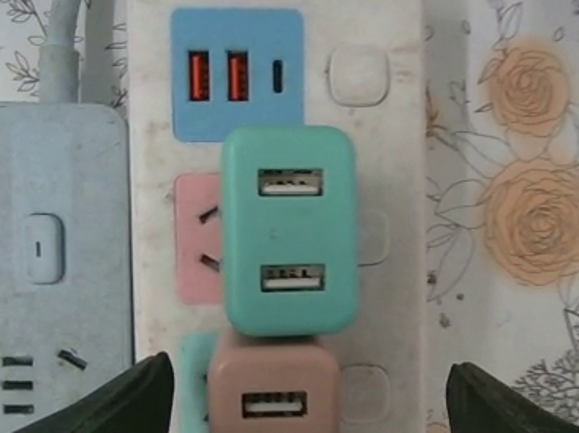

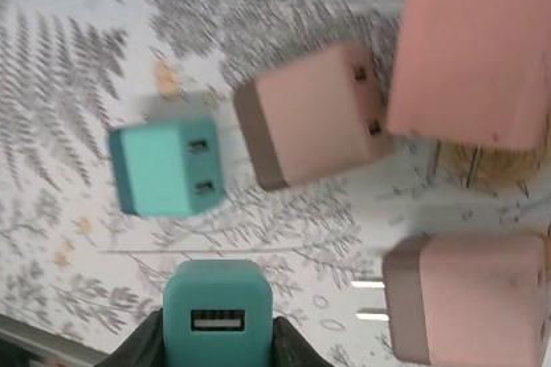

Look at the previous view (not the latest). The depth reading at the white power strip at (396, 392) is 6.6 inches.
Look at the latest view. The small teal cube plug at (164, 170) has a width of 1.9 inches.
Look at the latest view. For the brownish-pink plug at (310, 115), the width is 1.9 inches.
